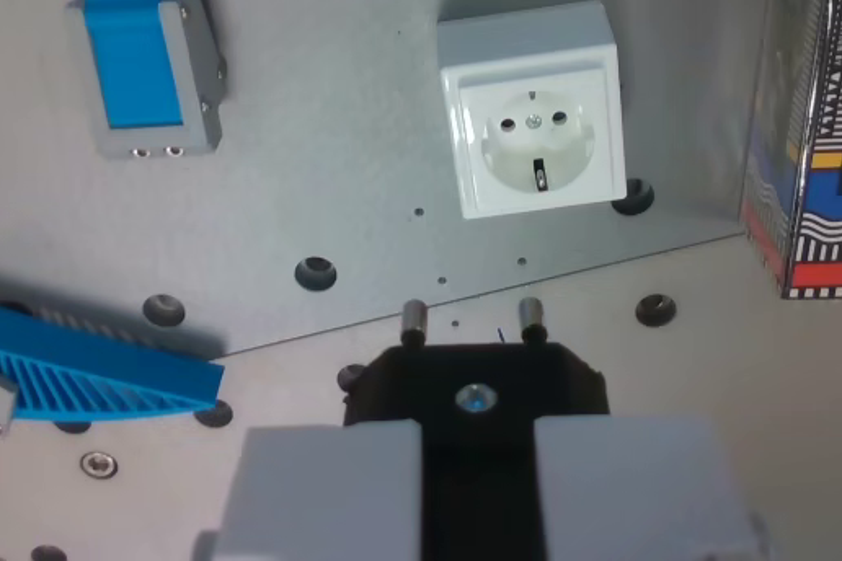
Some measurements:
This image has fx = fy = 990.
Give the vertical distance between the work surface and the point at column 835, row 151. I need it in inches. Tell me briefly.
Measured up from the work surface, the point at column 835, row 151 is at 2.4in.
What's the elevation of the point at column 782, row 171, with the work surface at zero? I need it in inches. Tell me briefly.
The point at column 782, row 171 is 1.8in above the work surface.
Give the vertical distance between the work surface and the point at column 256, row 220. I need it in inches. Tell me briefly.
The point at column 256, row 220 is 0.0in above the work surface.
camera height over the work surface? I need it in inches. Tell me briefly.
The lens's height over the work surface is 14.2in.
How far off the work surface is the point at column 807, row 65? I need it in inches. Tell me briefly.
Relative to the work surface, the height of the point at column 807, row 65 is 2.1in.
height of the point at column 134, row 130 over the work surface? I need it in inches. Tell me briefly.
The point at column 134, row 130 is 1.5in above the work surface.
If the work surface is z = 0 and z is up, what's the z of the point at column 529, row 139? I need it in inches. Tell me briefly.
Relative to the work surface, the height of the point at column 529, row 139 is 1.3in.
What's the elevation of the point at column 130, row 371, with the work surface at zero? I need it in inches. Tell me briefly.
Relative to the work surface, the height of the point at column 130, row 371 is 1.0in.
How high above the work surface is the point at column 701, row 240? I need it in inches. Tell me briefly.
Relative to the work surface, the height of the point at column 701, row 240 is 0.0in.
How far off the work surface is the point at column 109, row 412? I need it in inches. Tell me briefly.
Relative to the work surface, the height of the point at column 109, row 412 is 1.3in.
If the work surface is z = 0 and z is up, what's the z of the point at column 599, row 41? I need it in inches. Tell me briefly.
Relative to the work surface, the height of the point at column 599, row 41 is 1.6in.
